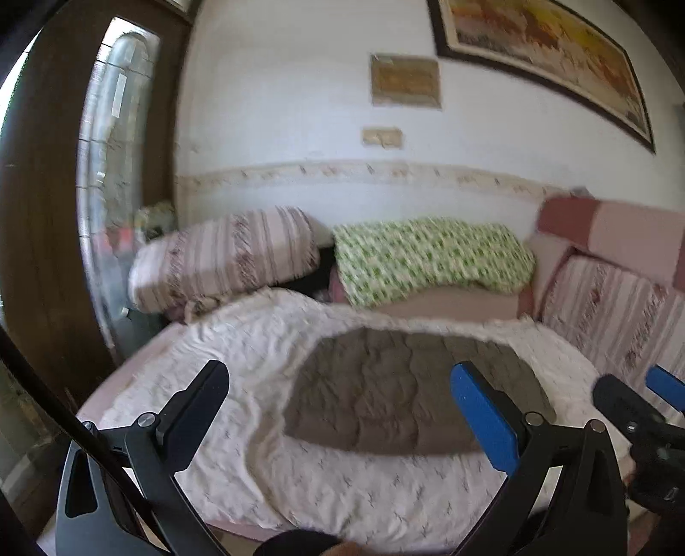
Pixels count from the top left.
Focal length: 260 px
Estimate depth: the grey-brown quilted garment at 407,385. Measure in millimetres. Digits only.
442
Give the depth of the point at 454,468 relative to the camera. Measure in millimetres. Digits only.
338
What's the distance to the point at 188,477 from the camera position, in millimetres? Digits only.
284
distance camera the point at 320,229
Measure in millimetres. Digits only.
1182
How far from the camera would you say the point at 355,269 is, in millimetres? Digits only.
897
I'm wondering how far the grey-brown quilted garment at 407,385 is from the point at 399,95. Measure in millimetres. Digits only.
1179
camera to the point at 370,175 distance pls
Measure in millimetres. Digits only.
1090
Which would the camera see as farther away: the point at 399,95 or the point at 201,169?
point at 201,169
